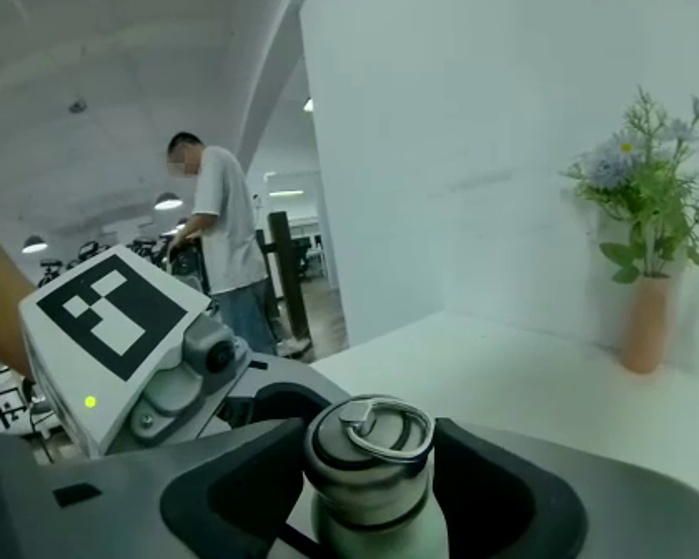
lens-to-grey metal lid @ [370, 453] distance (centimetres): 7.5
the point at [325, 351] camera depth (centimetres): 231.0
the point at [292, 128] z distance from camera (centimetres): 380.4
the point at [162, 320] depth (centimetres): 10.2
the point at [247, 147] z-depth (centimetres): 261.6
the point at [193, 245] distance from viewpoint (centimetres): 129.2
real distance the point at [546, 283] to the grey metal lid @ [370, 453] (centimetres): 44.6
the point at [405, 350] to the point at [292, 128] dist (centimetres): 438.7
